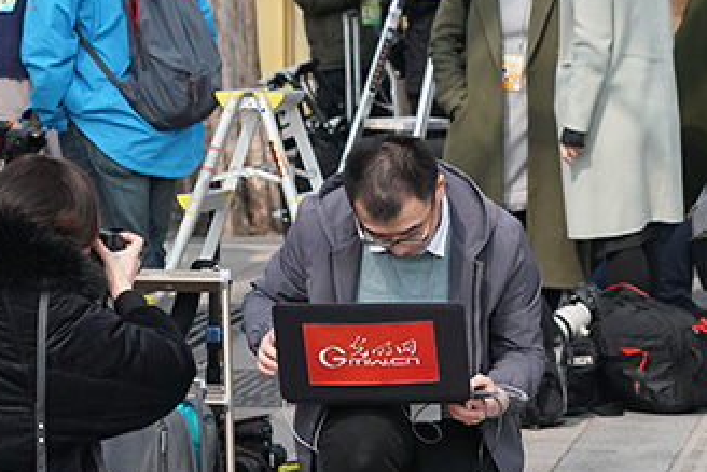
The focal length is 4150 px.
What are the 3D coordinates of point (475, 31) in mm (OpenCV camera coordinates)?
(428, -720, 14596)

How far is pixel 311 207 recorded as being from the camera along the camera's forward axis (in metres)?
10.2

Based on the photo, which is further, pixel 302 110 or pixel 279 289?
pixel 302 110

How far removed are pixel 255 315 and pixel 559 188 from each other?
4696 mm

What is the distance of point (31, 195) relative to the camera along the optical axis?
8641 millimetres

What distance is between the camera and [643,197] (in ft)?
48.1

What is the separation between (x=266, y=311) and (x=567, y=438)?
394cm

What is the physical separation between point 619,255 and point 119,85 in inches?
107

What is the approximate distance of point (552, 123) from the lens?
14.6 m

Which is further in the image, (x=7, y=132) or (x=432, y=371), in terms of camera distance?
(x=7, y=132)

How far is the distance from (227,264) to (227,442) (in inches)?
349

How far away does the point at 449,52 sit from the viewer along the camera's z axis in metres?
14.7

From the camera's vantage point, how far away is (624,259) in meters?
15.8

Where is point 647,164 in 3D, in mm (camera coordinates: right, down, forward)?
(1049, -254, 14813)

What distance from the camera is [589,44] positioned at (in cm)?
1431

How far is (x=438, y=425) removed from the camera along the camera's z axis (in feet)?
33.1

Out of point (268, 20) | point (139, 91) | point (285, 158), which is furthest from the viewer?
point (268, 20)

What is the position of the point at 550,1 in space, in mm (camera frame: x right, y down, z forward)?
(687, -818, 14451)

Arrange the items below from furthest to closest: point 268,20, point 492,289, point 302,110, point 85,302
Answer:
point 268,20
point 302,110
point 492,289
point 85,302

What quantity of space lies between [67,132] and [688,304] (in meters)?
3.19

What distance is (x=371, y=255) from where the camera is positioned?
10066 mm

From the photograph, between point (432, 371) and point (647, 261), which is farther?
point (647, 261)

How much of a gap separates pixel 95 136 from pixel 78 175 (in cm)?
511
